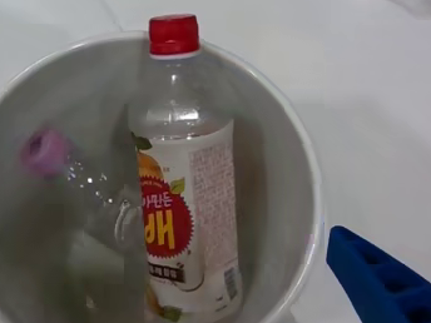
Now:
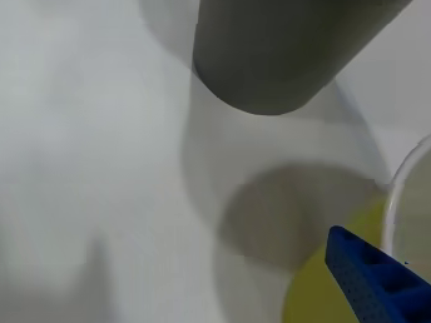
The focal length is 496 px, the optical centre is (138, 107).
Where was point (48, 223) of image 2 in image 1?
out of view
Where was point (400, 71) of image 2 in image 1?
[324, 230]
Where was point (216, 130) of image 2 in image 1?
out of view
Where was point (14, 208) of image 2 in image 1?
out of view
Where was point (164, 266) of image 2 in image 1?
out of view
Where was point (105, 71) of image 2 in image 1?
out of view
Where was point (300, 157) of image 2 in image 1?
out of view
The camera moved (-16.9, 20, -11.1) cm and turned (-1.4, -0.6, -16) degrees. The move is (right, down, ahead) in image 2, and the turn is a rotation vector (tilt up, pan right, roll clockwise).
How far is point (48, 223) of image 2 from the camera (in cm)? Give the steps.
In image 1: out of view, so can't triangulate
Estimated depth ≈ 46.6 cm
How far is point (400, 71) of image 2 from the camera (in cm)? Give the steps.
In image 1: (324, 230)
Lens distortion: small
Without the rotation = (324, 230) rotated by (1.4, 0.6, 16) degrees = (289, 265)
Parallax in y = 265 - 71 = 194 px
Pixels from centre = 265 - 107 = 158 px
Depth = (focal length · move down - pixels from centre · move ahead) / parallax = (496 · 20 - 158 · (-11.1)) / 194 = (9920 - (-1753.8)) / 194 = 11673.8 / 194 = 60.2 cm
